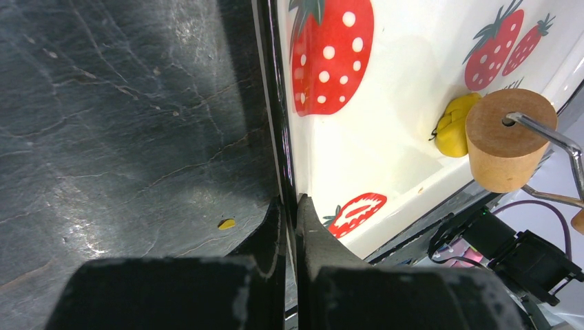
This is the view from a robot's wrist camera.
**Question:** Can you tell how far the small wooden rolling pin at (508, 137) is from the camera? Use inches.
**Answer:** 6.2 inches

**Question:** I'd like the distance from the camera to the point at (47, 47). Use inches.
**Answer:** 2.6 inches

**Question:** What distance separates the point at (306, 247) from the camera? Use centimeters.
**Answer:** 8.5 centimeters

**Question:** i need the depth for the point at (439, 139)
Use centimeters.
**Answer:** 20.4 centimeters

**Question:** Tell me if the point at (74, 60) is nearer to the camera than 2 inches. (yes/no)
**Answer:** No

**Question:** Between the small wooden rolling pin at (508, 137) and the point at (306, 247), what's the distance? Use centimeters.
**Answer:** 13.6 centimeters

